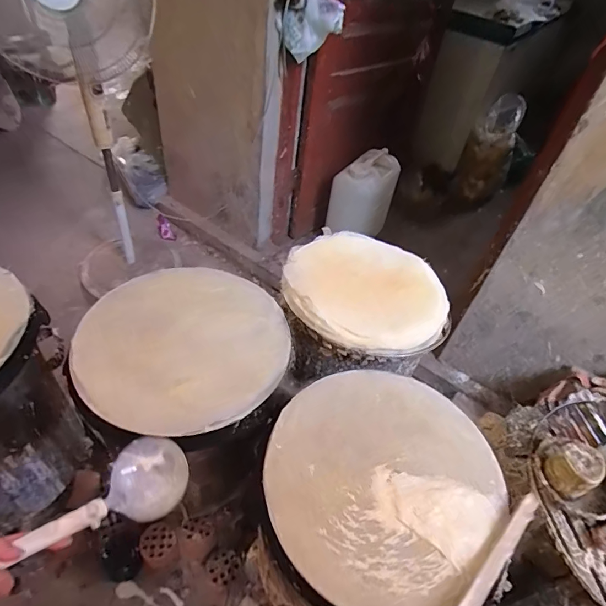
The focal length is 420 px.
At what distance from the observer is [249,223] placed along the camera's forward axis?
205.7 centimetres

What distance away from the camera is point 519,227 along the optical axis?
127.0 cm

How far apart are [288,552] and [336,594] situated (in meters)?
0.078

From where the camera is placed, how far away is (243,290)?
0.901 meters

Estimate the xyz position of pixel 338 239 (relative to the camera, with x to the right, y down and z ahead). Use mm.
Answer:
(95, -169, 1112)

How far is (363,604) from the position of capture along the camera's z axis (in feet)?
1.766

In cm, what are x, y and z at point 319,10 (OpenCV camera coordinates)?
(5.4, -97.1, 138.9)

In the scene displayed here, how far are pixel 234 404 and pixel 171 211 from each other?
72.83 inches

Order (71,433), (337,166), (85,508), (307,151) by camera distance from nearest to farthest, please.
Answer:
(85,508), (71,433), (307,151), (337,166)

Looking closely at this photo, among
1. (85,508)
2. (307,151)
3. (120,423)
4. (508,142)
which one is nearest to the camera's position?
(85,508)

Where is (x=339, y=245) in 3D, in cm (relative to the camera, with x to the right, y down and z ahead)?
(9.4, -15.1, 109.4)

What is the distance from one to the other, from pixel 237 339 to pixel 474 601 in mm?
545

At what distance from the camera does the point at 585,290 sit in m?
1.253

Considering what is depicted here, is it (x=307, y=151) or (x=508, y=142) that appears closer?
(x=307, y=151)

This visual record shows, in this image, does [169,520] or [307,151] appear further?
[307,151]

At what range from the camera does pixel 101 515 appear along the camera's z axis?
19.46 inches

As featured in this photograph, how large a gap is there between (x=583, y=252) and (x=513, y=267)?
7.53 inches

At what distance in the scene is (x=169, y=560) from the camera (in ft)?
4.018

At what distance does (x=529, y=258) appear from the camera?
4.208ft

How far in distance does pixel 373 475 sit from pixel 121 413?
0.413 meters

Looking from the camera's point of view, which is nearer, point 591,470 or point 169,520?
point 591,470

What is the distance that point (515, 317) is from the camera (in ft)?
4.674

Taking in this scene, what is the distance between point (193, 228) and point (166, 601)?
5.411 ft
